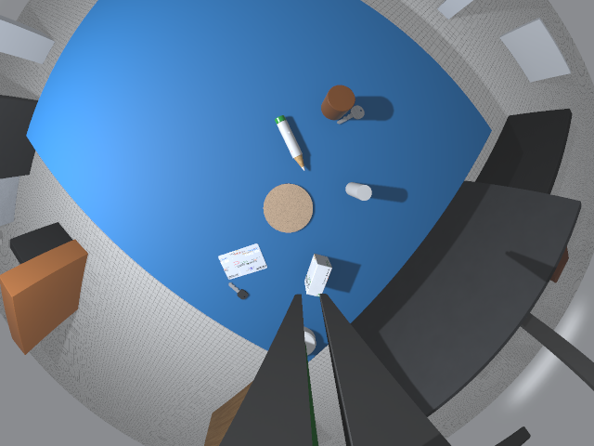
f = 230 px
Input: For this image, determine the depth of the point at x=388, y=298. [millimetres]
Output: Depth: 769 millimeters.
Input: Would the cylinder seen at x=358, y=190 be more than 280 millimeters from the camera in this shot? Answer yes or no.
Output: yes
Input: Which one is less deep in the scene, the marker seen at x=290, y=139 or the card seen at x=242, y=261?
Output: It looks like the marker is nearer.
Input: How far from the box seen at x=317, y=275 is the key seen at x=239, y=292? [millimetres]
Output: Looks like 171 millimeters.
